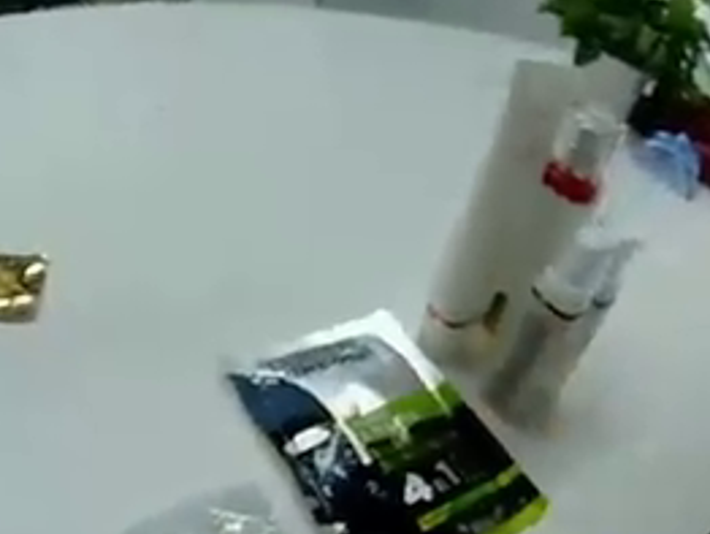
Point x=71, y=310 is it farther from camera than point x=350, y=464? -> yes
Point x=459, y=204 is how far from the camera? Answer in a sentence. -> Point x=459, y=204 has a depth from the camera of 53.1cm.
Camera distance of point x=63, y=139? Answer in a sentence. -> Point x=63, y=139 is at a depth of 47.3cm.
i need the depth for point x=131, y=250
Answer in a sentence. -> In this image, the depth of point x=131, y=250 is roughly 36.4cm.
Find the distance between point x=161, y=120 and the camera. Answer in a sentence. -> The camera is separated from point x=161, y=120 by 53.9cm.
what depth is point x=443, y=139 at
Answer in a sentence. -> The z-distance from the camera to point x=443, y=139 is 66.3cm.
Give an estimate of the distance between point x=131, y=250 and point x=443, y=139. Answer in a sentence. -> Point x=443, y=139 lies at a distance from point x=131, y=250 of about 41.6cm.
